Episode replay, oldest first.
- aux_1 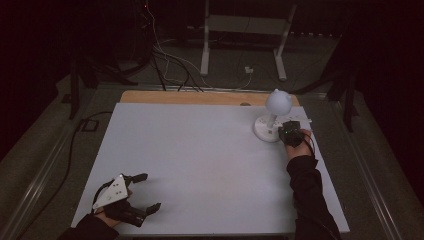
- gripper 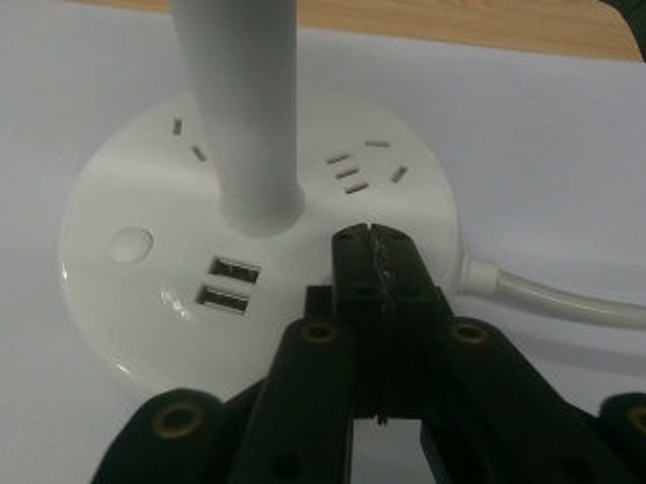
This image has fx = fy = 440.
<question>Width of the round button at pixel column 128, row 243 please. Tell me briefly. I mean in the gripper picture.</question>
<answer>Just about 1.2 cm.</answer>
